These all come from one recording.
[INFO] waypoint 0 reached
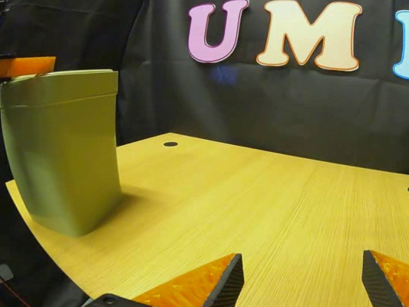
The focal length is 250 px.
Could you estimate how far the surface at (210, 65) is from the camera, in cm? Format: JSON {"value_cm": 99.9}
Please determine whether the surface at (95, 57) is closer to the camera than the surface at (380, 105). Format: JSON {"value": false}
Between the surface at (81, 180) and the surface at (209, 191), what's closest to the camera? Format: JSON {"value": "surface at (81, 180)"}
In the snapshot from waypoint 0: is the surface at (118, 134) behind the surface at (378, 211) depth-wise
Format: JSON {"value": true}
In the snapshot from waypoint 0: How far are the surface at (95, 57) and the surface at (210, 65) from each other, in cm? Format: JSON {"value_cm": 64.0}
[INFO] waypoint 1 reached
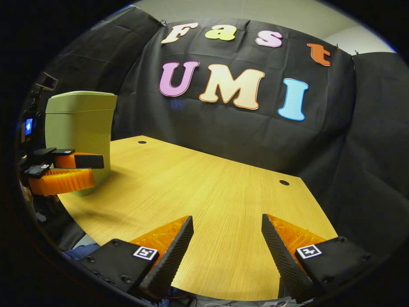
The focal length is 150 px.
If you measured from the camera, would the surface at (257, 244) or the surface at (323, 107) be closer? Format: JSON {"value": "surface at (257, 244)"}
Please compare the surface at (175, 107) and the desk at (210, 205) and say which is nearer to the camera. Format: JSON {"value": "desk at (210, 205)"}
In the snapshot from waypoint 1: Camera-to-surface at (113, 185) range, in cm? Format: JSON {"value_cm": 37.6}
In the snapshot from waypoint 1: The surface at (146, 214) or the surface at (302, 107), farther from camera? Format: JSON {"value": "surface at (302, 107)"}
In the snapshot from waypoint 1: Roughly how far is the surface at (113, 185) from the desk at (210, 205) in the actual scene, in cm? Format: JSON {"value_cm": 30.8}
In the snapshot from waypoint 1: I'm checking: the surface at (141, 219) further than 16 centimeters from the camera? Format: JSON {"value": true}
